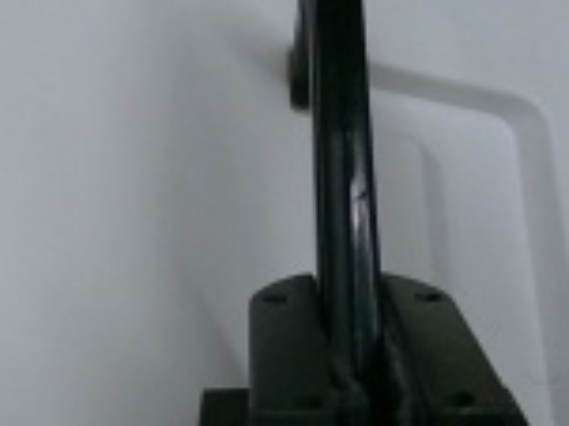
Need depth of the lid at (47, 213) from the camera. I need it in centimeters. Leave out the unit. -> 18.4
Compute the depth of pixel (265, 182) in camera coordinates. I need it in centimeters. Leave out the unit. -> 20.3
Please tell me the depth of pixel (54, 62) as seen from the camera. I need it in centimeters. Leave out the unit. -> 19.4
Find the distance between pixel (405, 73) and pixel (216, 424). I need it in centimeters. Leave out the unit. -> 15.4
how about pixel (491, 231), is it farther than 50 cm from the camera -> no
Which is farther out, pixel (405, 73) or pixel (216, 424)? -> pixel (405, 73)
